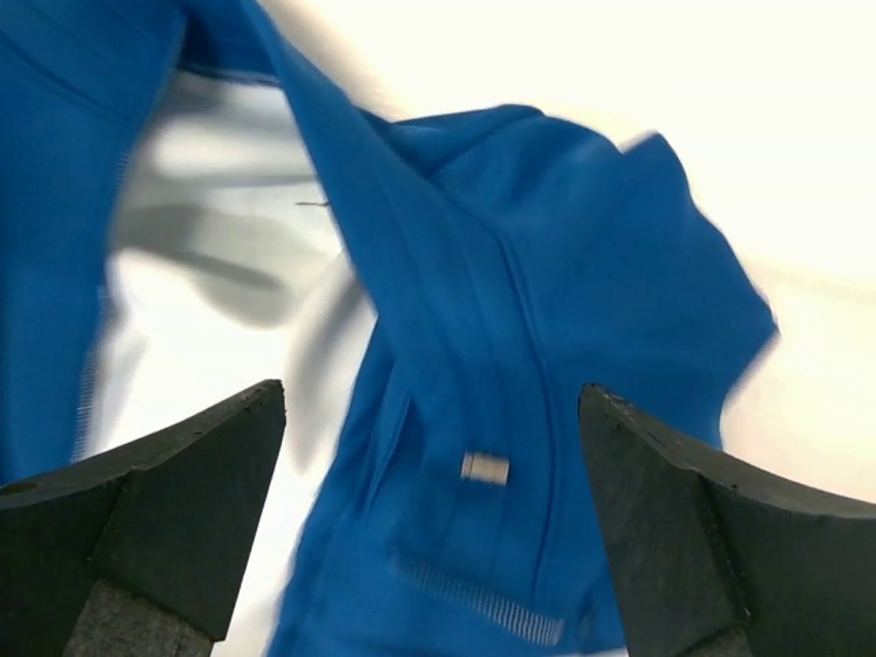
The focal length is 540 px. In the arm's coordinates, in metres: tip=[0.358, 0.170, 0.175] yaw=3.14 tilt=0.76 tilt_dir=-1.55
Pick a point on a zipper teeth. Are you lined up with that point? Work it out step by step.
Zipper teeth: at (442, 582)
Where the gripper would land if lowered vertically: (446, 339)
Error right in the picture ≈ -0.001 m
Error up in the picture ≈ -0.104 m
Picture right, in the arm's axes = (cos(yaw), sin(yaw)) = (cos(3.14), sin(3.14)) = (-1.000, 0.002)
Picture up, in the arm's axes = (-sin(yaw), cos(yaw)) = (-0.002, -1.000)
Move = error right × picture right + error up × picture up = -0.001 × (-1.000, 0.002) + (-0.104) × (-0.002, -1.000) = (0.001, 0.104) m
New position = tip + move = (0.358, 0.170) + (0.001, 0.104) = (0.359, 0.274) m
Distance to move = √(0.001² + 0.104²) = 0.104 m
Lined up (within 0.02 m)? 0.104 ≥ 0.02, so no
